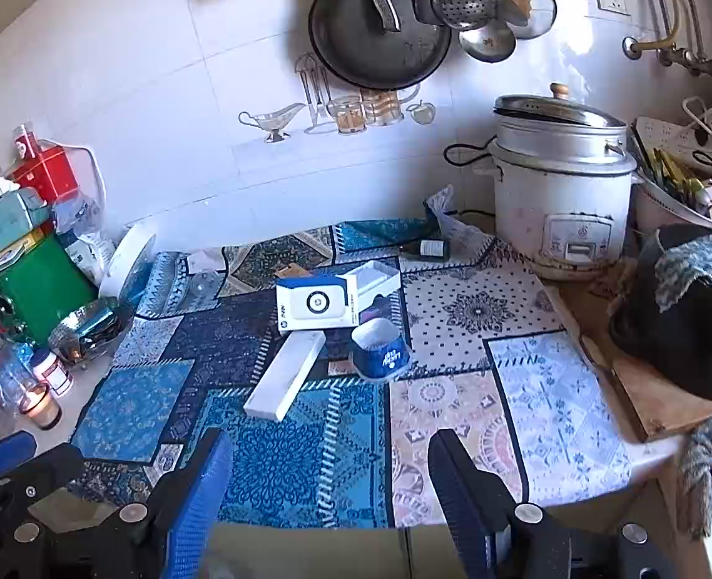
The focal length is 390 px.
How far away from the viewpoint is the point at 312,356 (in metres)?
0.509

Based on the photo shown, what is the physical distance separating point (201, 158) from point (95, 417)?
0.531m

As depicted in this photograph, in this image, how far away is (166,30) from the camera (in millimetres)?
563

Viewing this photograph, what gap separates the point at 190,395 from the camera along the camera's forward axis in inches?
19.46

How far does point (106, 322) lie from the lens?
0.624 metres

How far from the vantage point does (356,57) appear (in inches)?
21.70

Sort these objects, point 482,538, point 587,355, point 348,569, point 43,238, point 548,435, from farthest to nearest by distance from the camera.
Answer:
point 43,238 > point 348,569 > point 587,355 > point 548,435 > point 482,538

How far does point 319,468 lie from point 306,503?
0.139 ft

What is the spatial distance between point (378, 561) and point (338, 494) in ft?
0.803

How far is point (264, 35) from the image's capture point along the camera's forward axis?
1.918 feet

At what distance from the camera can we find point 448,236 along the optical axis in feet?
2.203

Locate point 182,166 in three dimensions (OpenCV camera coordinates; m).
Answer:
(-0.353, -0.267, 0.720)

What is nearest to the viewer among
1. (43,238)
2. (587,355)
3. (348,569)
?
(587,355)

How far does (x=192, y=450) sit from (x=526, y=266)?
551mm

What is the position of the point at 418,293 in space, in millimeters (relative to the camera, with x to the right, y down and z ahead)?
(98, 6, 607)

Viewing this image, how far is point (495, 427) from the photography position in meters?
0.372

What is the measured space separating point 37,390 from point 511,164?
84.8 centimetres

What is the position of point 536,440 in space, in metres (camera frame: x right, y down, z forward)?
(0.190, 0.149, 0.345)

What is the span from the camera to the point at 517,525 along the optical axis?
6.7cm

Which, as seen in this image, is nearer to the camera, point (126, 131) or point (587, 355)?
point (587, 355)

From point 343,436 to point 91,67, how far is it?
0.871m

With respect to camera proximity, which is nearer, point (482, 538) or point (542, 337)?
point (482, 538)
